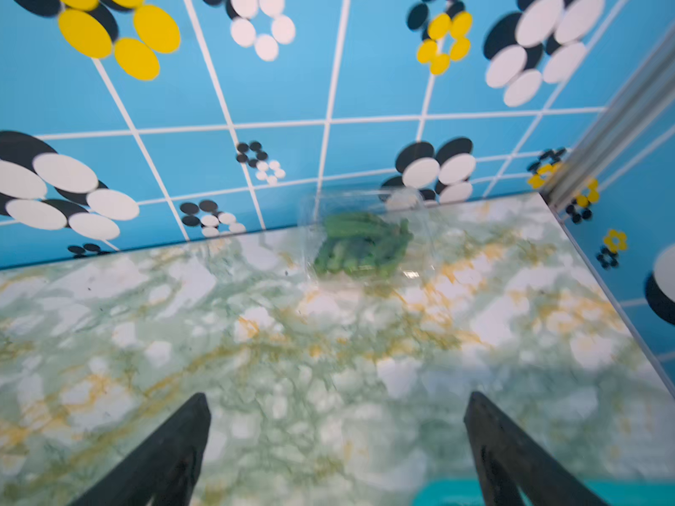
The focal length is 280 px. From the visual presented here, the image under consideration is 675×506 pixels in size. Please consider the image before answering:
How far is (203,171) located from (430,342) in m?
0.36

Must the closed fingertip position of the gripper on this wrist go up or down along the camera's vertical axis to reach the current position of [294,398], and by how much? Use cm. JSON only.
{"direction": "down", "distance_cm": 10.6}

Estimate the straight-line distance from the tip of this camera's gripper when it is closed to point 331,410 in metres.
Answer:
0.25

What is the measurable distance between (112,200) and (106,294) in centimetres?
11.9

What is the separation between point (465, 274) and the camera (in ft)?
1.35

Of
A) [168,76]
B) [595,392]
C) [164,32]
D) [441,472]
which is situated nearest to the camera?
[164,32]

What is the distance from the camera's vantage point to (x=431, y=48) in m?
0.30

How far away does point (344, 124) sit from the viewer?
357 millimetres

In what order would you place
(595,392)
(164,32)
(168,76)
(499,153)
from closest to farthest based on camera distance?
(164,32) → (168,76) → (595,392) → (499,153)

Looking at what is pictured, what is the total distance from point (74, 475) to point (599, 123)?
772 mm

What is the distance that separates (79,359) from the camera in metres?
0.33

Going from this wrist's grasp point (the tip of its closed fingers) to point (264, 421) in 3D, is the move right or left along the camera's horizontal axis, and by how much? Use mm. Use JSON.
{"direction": "left", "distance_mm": 78}

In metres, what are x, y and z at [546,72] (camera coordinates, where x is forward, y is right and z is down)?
(0.357, 0.258, -0.210)

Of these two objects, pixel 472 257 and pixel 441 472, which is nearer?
pixel 441 472

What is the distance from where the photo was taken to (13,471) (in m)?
0.28

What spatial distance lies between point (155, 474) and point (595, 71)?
547 millimetres

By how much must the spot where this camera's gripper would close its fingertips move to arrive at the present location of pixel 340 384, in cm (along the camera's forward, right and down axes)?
(23.8, 0.6, 9.5)

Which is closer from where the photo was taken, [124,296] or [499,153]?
[124,296]

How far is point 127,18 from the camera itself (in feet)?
0.75

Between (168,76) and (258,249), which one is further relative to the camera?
(258,249)

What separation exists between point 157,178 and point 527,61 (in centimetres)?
47.6

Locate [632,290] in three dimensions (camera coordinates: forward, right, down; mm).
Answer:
(421, 422, 50)

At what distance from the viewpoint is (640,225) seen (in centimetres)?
40.3

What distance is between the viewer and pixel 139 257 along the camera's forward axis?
404mm

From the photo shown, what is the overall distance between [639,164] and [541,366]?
29.6 cm

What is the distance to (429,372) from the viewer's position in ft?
1.13

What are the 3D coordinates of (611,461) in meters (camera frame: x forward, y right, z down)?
(0.310, 0.286, 0.205)
